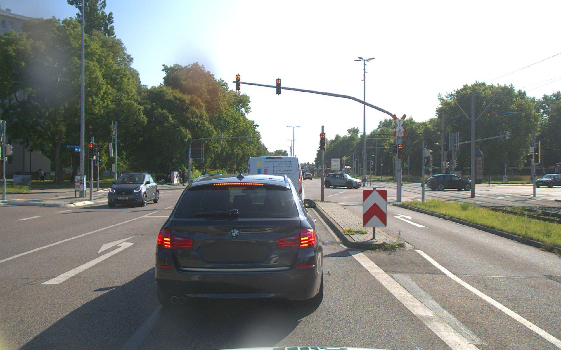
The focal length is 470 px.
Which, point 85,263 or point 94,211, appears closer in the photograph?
point 85,263

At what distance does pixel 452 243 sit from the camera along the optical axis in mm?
10344

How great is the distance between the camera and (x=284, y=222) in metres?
4.60

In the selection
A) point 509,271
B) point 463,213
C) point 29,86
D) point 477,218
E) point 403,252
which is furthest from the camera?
point 29,86

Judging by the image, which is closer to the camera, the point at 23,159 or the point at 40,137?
the point at 40,137

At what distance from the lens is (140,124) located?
53.4m

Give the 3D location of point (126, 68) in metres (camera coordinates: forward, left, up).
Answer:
(63.29, 21.24, 13.20)

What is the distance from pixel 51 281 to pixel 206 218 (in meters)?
3.49

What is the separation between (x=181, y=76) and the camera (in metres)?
63.9

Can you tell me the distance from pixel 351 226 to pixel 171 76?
6046 centimetres

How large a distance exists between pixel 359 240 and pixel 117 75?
160 ft

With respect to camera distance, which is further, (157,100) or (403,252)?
(157,100)

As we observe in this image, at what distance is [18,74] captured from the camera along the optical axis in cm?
4789

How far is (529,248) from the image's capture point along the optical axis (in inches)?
394

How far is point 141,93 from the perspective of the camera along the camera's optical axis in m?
58.7

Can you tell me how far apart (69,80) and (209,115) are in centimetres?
2246

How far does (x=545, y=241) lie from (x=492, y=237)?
1443mm

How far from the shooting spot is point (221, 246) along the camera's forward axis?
4560mm

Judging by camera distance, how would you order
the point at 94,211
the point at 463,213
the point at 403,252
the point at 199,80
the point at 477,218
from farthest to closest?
the point at 199,80, the point at 94,211, the point at 463,213, the point at 477,218, the point at 403,252

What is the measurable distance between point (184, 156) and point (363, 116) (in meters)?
24.0

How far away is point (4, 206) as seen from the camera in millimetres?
24023

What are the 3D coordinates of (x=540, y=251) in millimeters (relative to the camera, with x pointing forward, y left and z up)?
(9838, -5334, -1575)

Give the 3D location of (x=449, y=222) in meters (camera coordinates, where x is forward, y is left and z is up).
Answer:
(14.98, -5.23, -1.54)
